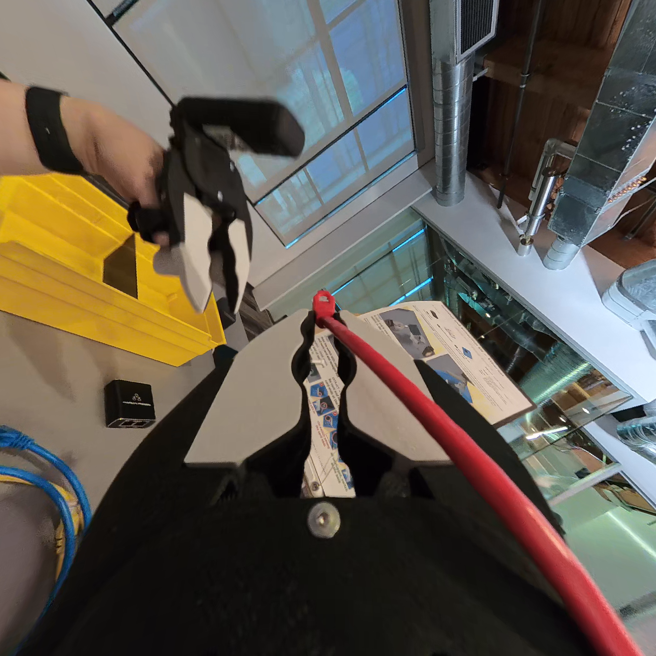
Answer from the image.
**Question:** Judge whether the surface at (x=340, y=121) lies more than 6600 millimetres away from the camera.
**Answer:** Nope

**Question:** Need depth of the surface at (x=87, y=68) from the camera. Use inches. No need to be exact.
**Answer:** 73 inches

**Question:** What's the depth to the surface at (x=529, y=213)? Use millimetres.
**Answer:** 2361 millimetres

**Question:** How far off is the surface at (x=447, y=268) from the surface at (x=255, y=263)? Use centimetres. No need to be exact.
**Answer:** 303 centimetres

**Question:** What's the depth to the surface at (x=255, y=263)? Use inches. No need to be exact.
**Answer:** 141 inches

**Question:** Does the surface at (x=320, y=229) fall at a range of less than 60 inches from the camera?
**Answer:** Nope

